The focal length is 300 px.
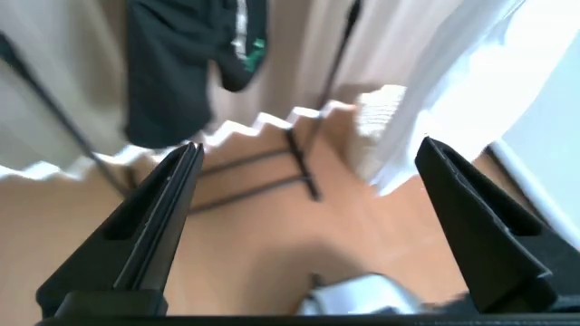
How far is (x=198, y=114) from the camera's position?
2.264ft

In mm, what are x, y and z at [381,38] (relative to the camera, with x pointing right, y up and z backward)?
(405, 535, -1272)

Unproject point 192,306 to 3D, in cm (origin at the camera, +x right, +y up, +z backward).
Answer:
(-35.8, -54.2, -111.5)

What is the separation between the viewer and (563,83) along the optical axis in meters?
1.24

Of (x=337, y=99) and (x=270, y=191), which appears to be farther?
(x=337, y=99)

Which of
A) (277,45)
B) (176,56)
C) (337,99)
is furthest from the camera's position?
(337,99)

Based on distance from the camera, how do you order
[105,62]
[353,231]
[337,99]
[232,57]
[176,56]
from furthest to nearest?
[337,99] → [353,231] → [105,62] → [232,57] → [176,56]

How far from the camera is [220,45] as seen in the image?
0.63m

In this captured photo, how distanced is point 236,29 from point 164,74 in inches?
7.70

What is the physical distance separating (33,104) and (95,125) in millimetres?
195

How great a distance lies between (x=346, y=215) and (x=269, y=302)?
502mm

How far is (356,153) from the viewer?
1.39m

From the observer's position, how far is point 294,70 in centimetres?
122.6

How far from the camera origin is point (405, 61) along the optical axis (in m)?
1.49

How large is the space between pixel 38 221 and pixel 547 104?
7.295 ft

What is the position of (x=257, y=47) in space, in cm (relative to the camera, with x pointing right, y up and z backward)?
(-8.3, 32.2, -82.8)

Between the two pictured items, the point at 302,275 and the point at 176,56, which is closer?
the point at 176,56

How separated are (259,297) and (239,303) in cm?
7.9

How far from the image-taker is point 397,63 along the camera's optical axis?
1.48 m

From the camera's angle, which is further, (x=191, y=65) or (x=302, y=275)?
(x=302, y=275)

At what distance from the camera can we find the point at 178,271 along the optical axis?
1165 mm

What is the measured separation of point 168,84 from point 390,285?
2.972 ft

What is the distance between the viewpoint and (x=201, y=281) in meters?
1.16
